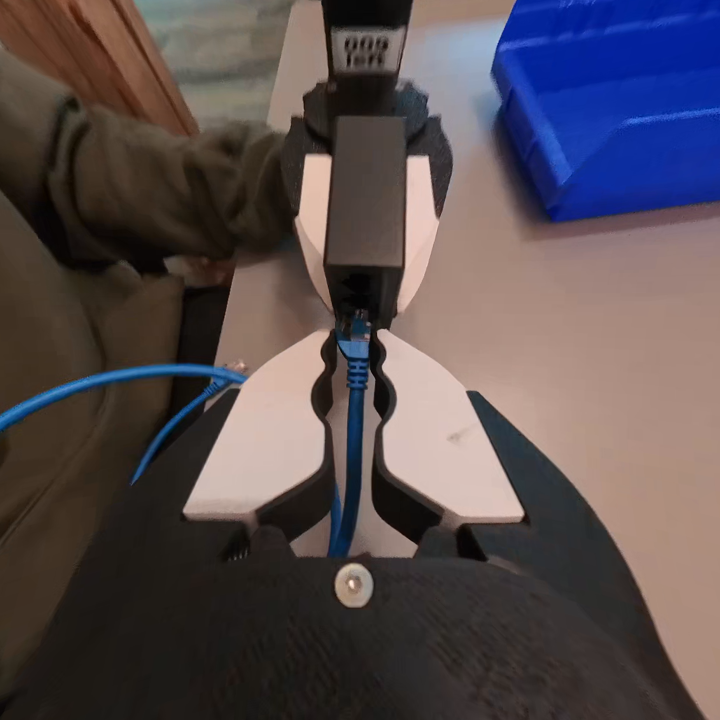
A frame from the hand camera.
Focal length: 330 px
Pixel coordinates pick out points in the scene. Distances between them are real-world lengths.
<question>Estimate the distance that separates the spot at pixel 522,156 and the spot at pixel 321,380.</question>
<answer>34.3 cm</answer>
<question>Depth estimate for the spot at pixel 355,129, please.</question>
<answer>10.3 cm</answer>
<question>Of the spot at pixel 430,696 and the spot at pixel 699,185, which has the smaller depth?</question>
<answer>the spot at pixel 430,696</answer>
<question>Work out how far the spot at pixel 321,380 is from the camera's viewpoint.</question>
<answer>9.9 cm</answer>
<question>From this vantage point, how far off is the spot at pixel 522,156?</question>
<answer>31.9 cm</answer>
